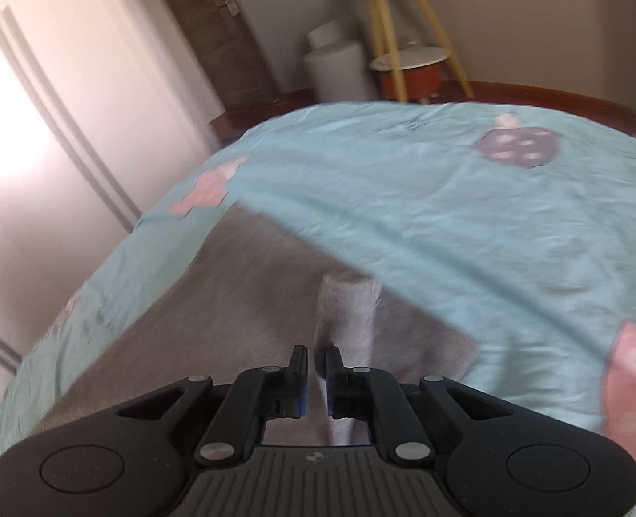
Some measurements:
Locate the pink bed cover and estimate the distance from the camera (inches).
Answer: There isn't a pink bed cover in this view.
Do you have the sheet in sight?
Answer: yes
What depth does the camera see the white cylinder located at x=337, y=69 at in inches?
Answer: I'd estimate 58.7 in.
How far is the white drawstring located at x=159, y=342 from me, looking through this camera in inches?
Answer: I don't see any white drawstring in this image.
